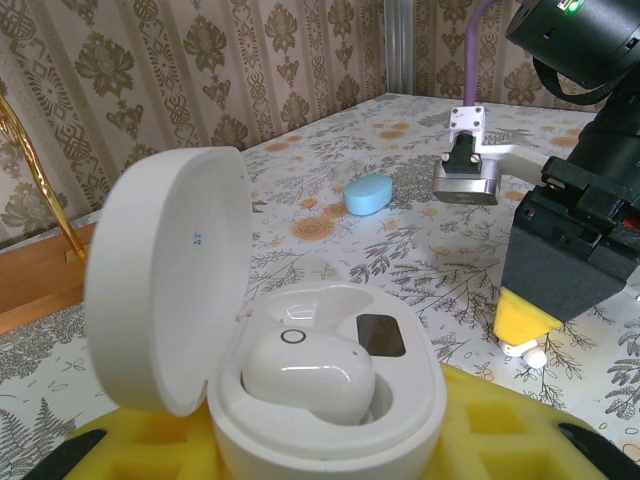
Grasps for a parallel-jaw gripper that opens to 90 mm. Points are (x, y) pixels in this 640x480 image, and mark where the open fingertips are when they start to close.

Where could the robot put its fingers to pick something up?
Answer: [[340, 190], [411, 204]]

